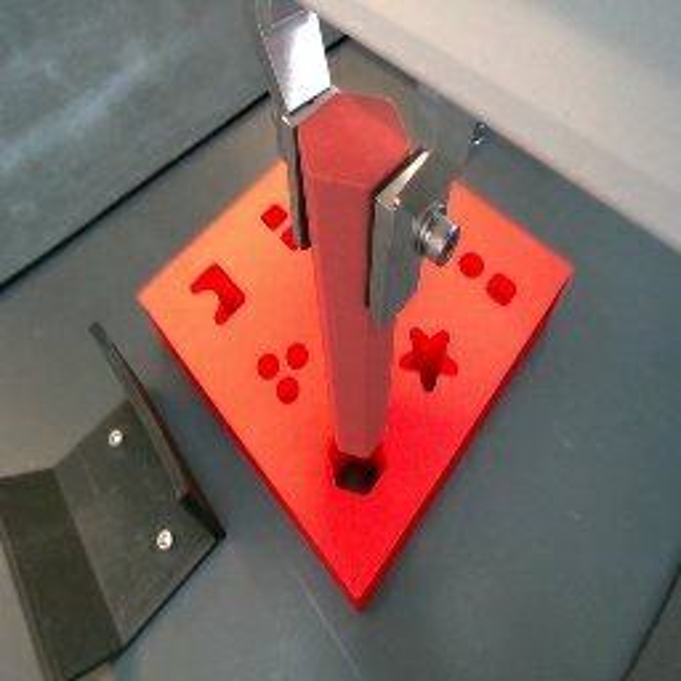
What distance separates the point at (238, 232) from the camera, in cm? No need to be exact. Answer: Depth: 33 cm.
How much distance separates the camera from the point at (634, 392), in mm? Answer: 308 mm or so.
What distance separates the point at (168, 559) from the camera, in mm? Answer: It's 275 mm away.
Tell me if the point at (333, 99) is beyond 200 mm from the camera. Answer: No.
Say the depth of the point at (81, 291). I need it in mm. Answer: Around 385 mm.
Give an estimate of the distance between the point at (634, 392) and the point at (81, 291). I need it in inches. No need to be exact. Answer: 19 in
